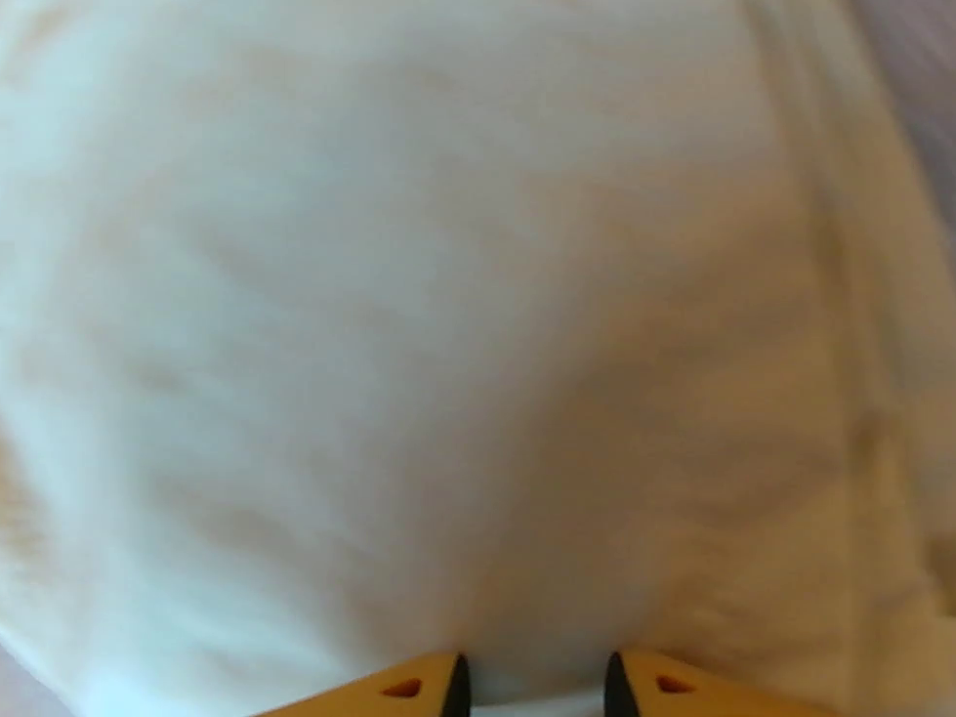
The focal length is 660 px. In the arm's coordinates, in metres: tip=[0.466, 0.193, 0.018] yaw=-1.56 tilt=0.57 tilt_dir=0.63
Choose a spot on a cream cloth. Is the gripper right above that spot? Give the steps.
Cream cloth: at (417, 231)
Spot straight below the gripper: (545, 639)
Gap right in the picture ≈ -0.022 m
Gap up in the picture ≈ 0.064 m
Picture right, in the arm's axes = (cos(yaw), sin(yaw)) = (cos(-1.56), sin(-1.56)) = (0.011, -1.000)
Picture up, in the arm's axes = (-sin(yaw), cos(yaw)) = (1.000, 0.011)
Move = gap right × picture right + gap up × picture up = -0.022 × (0.011, -1.000) + 0.064 × (1.000, 0.011) = (0.064, 0.023) m
Target = tip + move = (0.466, 0.193) + (0.064, 0.023) = (0.530, 0.216) m
Distance to move = √(0.064² + 0.023²) = 0.068 m
Lined up (within 0.02 m)? 0.068 ≥ 0.02, so no
